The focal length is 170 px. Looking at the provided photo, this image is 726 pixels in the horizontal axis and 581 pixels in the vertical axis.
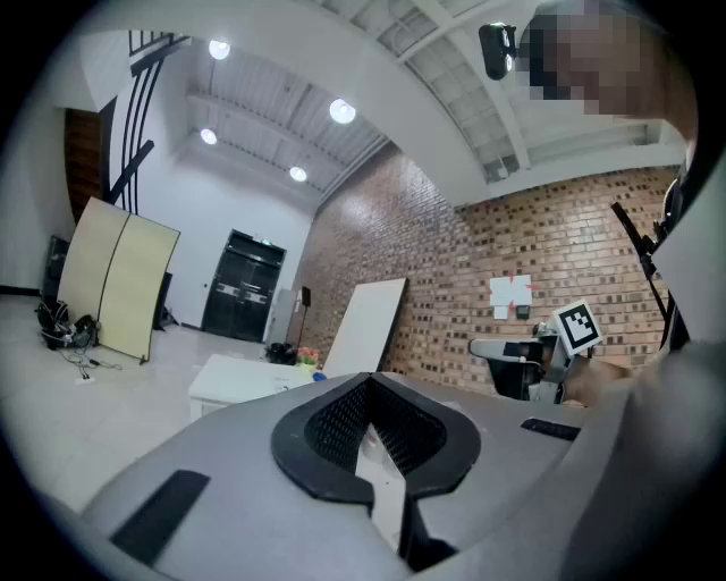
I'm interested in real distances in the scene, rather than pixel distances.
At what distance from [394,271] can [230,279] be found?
17.222 feet

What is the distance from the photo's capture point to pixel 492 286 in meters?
1.151

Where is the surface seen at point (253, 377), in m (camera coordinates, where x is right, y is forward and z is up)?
(-0.659, 0.832, -0.518)

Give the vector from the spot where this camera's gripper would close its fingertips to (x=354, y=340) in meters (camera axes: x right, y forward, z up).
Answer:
(-0.142, 1.783, -0.539)

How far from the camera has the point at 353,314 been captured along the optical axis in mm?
2170

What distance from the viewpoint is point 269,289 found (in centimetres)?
534.9

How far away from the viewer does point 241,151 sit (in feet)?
14.226

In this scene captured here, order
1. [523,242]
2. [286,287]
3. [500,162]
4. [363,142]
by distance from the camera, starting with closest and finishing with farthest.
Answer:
[523,242], [500,162], [363,142], [286,287]

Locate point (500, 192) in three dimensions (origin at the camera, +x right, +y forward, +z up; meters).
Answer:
(1.248, 1.226, 0.899)

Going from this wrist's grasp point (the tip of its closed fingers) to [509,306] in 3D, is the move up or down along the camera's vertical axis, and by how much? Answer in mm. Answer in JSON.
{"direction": "down", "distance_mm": 76}

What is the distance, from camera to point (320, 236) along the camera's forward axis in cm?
485.6

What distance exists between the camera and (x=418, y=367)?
1.448 m

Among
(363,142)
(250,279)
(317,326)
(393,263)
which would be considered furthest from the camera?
(250,279)

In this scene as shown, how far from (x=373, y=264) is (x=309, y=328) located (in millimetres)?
2099

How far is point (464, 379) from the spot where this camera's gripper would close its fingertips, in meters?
1.397

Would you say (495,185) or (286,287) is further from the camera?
(286,287)

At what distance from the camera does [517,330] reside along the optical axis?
3.056ft

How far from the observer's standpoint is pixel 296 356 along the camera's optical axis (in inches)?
145.14

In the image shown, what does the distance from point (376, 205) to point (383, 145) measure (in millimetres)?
2263

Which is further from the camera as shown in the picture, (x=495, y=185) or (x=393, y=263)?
(x=393, y=263)

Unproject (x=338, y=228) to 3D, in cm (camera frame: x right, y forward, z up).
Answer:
(-65.7, 391.7, 143.3)

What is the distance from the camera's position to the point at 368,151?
3943 millimetres

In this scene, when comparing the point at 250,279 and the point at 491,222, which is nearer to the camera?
the point at 491,222

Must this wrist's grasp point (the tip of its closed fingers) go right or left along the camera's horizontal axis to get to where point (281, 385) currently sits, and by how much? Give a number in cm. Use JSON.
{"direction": "left", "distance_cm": 49.3}

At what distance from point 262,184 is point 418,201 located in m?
5.939

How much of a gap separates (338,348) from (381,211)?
2202 millimetres

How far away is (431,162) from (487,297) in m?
1.181
